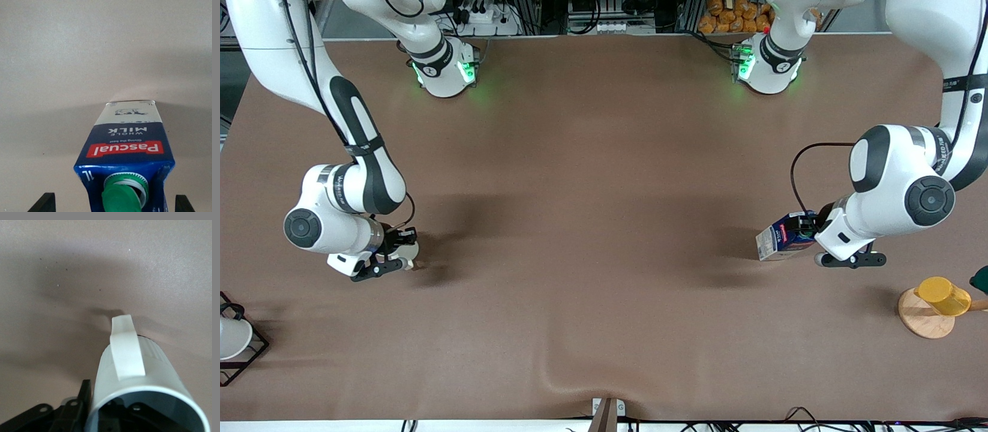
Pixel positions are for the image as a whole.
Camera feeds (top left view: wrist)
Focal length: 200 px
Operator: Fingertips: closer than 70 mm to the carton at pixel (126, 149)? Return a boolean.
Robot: True
